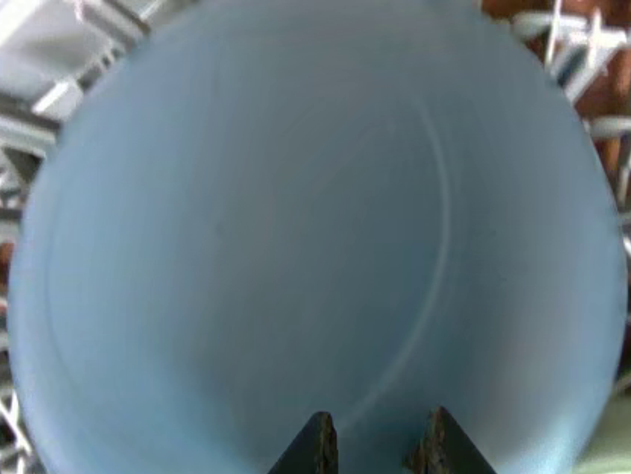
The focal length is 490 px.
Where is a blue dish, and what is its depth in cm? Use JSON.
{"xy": [299, 228], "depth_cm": 12.0}
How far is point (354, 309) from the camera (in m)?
0.113
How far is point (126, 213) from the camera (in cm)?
13.5
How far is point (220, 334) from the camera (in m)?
0.121
